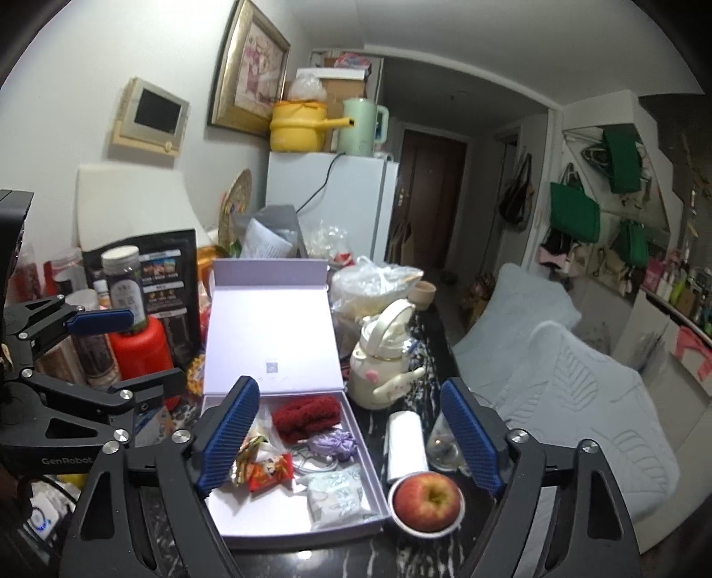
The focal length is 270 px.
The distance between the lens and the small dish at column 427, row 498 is 9.3 inches.
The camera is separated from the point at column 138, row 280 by 11.4 inches.
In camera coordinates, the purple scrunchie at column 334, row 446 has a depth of 13.0 inches.
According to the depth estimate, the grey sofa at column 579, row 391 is 13.3 inches from the camera.
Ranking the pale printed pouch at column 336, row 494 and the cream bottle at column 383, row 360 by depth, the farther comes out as the cream bottle.
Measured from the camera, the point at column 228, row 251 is 25.9 inches away.
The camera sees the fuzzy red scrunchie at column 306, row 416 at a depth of 13.3 inches.
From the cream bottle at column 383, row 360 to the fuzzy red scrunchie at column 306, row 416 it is 5.6 inches.
